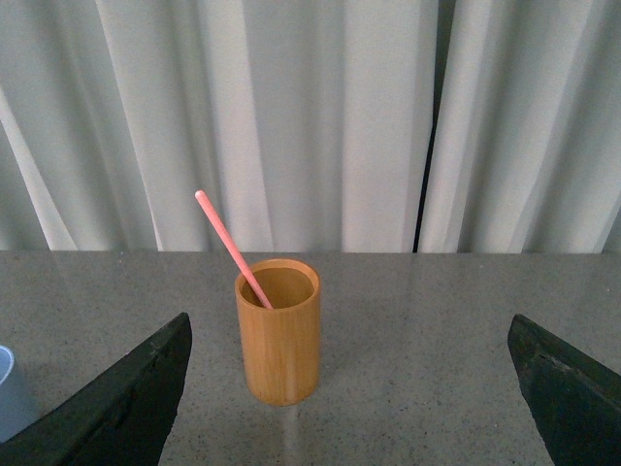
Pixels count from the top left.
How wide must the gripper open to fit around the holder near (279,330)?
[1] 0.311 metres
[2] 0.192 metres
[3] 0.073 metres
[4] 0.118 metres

3

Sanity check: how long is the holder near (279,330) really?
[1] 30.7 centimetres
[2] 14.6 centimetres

2

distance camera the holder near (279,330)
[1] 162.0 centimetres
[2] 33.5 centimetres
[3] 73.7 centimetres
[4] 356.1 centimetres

2

